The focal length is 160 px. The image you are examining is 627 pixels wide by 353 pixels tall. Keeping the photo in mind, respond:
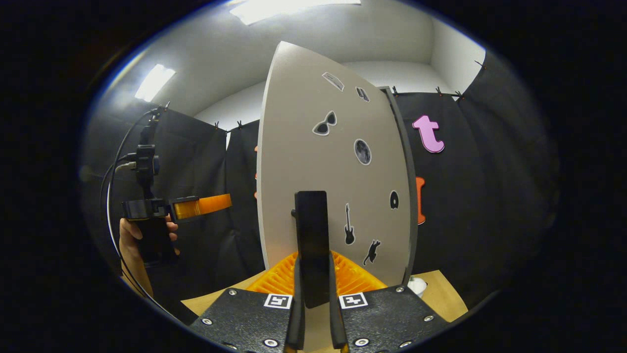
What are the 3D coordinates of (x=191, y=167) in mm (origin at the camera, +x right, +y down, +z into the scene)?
(-952, -91, 970)

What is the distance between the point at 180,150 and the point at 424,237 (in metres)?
1.790

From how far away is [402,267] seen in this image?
308 mm

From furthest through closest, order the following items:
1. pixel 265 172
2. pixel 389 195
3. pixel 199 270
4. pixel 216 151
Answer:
pixel 216 151 → pixel 199 270 → pixel 389 195 → pixel 265 172

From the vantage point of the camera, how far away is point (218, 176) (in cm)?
113.7

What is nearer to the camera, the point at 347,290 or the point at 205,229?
the point at 347,290

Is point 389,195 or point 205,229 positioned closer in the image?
point 389,195

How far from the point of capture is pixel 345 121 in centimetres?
24.8

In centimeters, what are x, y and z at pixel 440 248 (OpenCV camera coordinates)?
(77.7, 49.2, 63.5)

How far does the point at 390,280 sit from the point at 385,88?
0.640m

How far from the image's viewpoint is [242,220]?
108.1 centimetres

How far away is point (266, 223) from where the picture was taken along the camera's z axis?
141 mm

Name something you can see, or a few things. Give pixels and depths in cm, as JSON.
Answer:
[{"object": "black door handle", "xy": [310, 230], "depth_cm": 13.3}]

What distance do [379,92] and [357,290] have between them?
1.750ft

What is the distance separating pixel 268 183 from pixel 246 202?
3.496 ft

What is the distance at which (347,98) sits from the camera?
27.3 cm

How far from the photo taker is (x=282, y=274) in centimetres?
9.5

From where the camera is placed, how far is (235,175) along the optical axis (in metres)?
1.149
